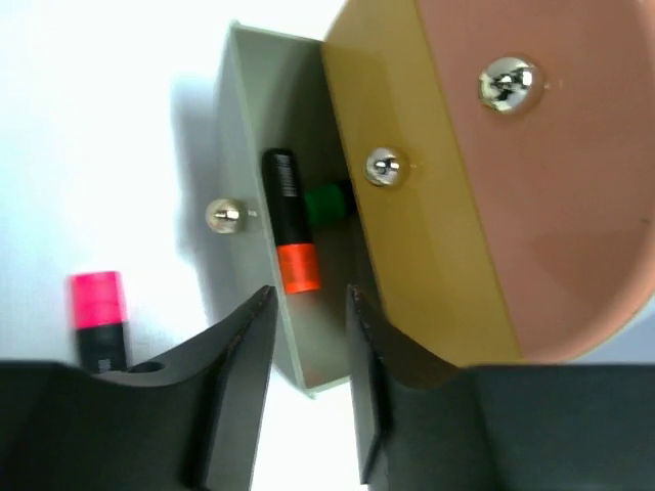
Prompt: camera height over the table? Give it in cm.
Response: It's 28.7 centimeters up.

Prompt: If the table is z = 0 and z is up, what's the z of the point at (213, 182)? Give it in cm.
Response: Its height is 0.0 centimeters.

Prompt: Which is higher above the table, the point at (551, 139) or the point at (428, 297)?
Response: It's the point at (551, 139).

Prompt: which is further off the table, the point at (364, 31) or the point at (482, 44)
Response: The point at (482, 44) is higher.

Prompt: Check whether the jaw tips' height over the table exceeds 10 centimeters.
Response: yes

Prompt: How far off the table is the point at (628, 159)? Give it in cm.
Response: It's 23.5 centimeters up.

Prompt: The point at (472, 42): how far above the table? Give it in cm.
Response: Its height is 20.1 centimeters.

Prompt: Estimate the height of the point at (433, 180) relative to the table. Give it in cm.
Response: It's 16.3 centimeters up.

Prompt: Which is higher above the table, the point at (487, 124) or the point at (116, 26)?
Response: The point at (487, 124) is higher.

